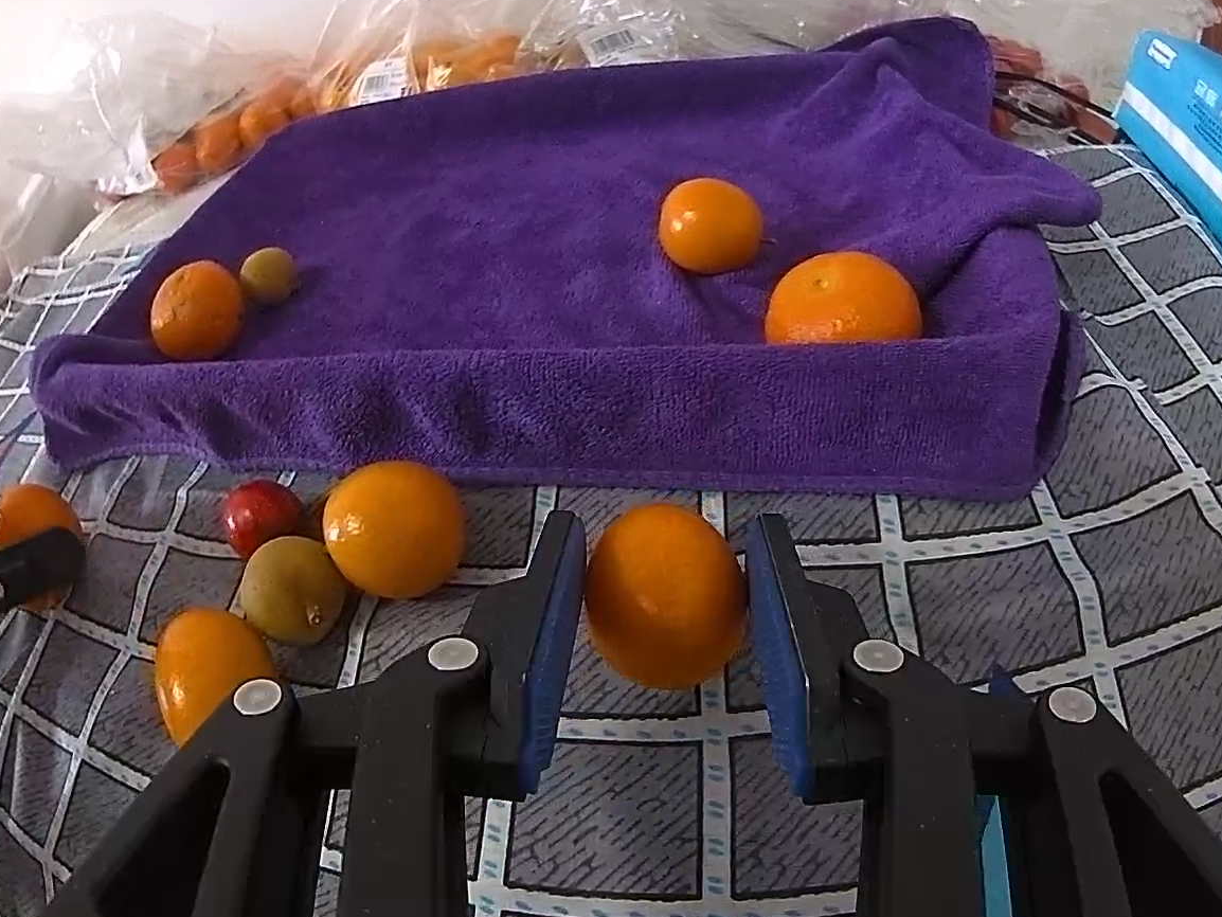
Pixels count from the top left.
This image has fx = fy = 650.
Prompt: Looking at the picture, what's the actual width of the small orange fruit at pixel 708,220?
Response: 3 centimeters

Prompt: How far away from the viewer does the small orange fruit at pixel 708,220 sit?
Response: 20 centimeters

